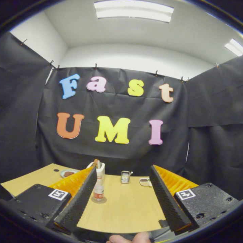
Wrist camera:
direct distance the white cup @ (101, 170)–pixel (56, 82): 1.44 metres
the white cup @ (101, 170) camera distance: 0.75 metres
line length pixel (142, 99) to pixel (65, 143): 1.05 metres
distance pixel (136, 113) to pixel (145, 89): 0.39 metres
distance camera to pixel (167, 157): 1.08 metres
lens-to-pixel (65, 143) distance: 1.09 metres
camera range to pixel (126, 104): 1.24 metres
